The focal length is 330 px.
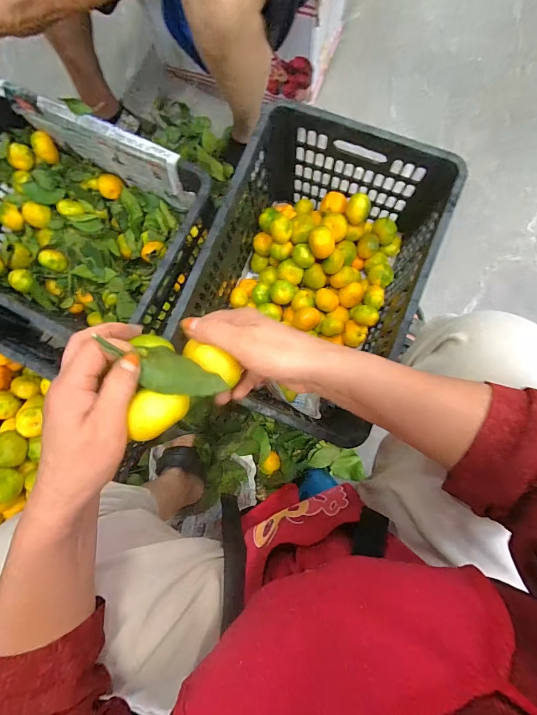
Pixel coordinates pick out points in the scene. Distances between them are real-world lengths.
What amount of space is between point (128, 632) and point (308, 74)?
3.301ft

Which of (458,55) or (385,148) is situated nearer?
(385,148)

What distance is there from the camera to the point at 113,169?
0.672 meters

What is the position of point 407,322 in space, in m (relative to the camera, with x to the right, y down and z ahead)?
(0.210, -0.053, 0.497)

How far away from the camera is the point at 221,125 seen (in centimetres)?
87.0

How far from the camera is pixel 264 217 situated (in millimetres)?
687

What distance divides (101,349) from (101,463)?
82 mm

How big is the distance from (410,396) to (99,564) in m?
0.324

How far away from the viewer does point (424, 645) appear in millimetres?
196

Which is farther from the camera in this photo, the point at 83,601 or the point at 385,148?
the point at 385,148

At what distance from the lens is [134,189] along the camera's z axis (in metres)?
0.702

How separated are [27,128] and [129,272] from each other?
0.336 m

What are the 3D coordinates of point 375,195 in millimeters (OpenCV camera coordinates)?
(215, -324, 661)

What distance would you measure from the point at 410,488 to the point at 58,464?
1.112ft

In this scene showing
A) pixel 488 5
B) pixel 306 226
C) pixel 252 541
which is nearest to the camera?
pixel 252 541

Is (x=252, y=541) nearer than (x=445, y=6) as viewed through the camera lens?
Yes

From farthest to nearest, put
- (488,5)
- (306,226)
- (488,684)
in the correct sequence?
(488,5) > (306,226) > (488,684)

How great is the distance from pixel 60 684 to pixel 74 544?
10.1cm

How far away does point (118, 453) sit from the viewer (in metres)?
0.240

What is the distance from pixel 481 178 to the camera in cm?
75.9

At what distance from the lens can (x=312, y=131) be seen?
22.95 inches

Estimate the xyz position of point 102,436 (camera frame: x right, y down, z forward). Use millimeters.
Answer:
(-115, 54, 228)

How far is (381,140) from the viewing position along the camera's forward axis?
0.544 meters
